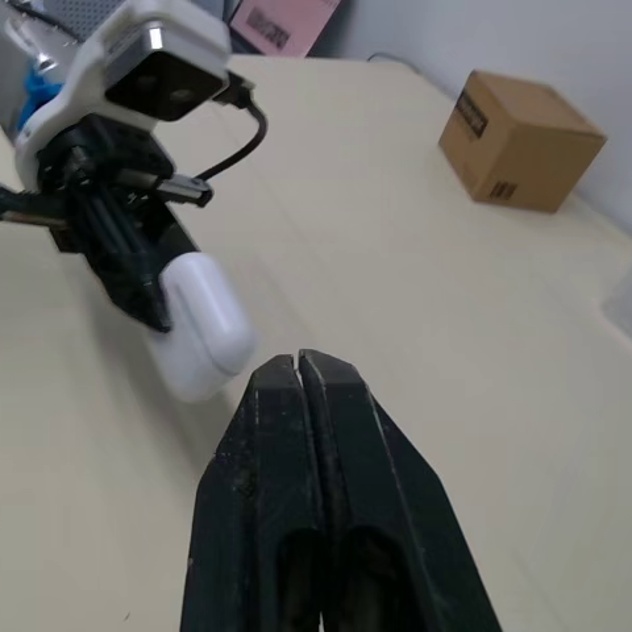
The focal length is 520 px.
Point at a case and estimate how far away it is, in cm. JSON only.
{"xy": [200, 337], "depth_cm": 20.2}
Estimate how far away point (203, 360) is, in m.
0.203
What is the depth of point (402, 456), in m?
0.067
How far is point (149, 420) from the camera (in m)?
0.287
